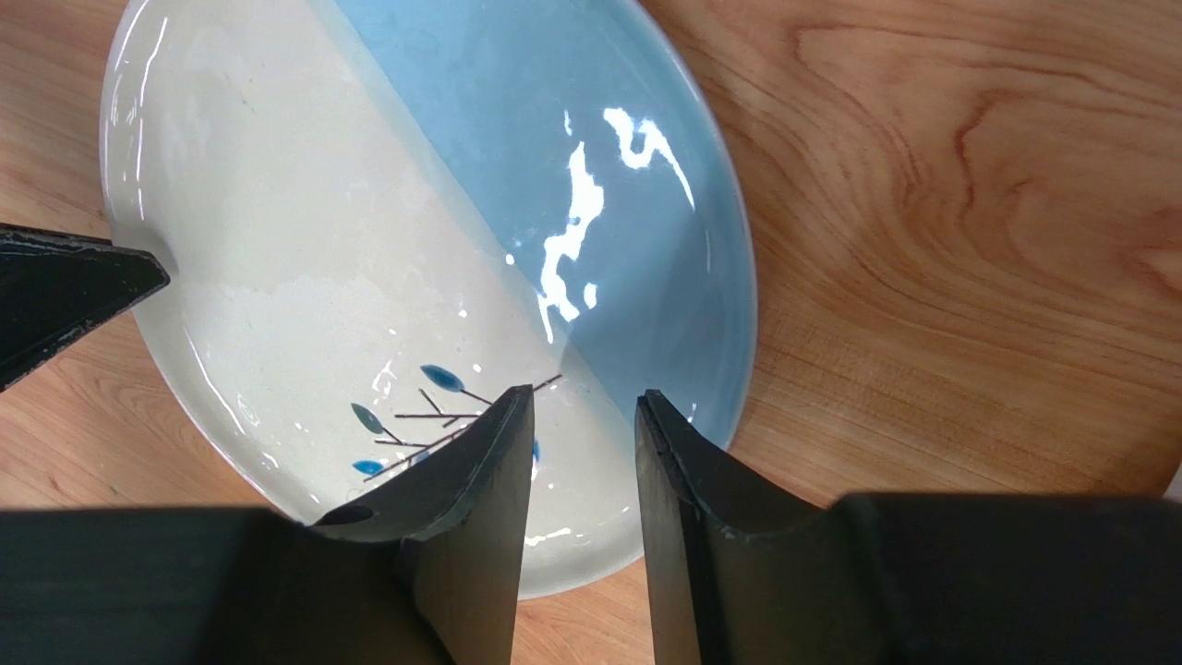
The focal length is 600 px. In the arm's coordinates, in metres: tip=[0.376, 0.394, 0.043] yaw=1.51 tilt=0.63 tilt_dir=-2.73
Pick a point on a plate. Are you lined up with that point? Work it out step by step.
Plate: at (420, 186)
Going straight down, the gripper lands at: (600, 373)
Offset right in the image ≈ -0.050 m
Offset up in the image ≈ 0.050 m
Image right, in the arm's axes = (cos(yaw), sin(yaw)) = (cos(1.51), sin(1.51)) = (0.061, 0.998)
Image up, in the arm's axes = (-sin(yaw), cos(yaw)) = (-0.998, 0.061)
Move = offset right × image right + offset up × image up = -0.050 × (0.061, 0.998) + 0.050 × (-0.998, 0.061) = (-0.053, -0.047) m
Goal = tip + move = (0.376, 0.394) + (-0.053, -0.047) = (0.323, 0.347) m
Length of the move = √((-0.053)² + (-0.047)²) = 0.071 m
Lined up (within 0.02 m)? 0.071 ≥ 0.02, so no
